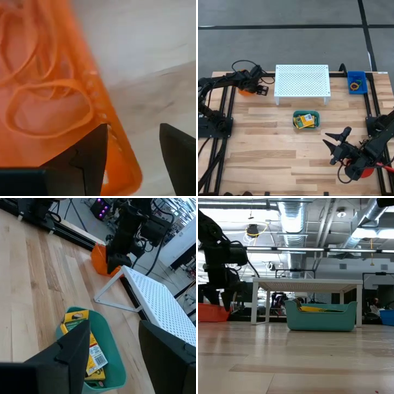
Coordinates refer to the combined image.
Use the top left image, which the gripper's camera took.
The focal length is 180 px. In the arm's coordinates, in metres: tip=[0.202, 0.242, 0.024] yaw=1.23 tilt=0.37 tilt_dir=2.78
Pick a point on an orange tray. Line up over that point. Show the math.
Orange tray: pixel (113, 135)
Going straight down, the gripper lands at: (131, 123)
Gap right in the image ≈ -0.016 m
Gap up in the image ≈ -0.010 m
Image right, in the arm's axes = (cos(yaw), sin(yaw)) = (cos(1.23), sin(1.23)) = (0.334, 0.942)
Image up, in the arm's axes = (-sin(yaw), cos(yaw)) = (-0.942, 0.334)
Move = gap right * image right + gap up * image up = -0.016 * (0.334, 0.942) + (-0.010) * (-0.942, 0.334) = (0.004, -0.018) m
New position = tip + move = (0.202, 0.242) + (0.004, -0.018) = (0.206, 0.224) m
Distance to move = sqrt(0.004^2 + (-0.018)^2) = 0.018 m
Lined up before moving (within 0.02 m)? 0.018 < 0.02, so yes
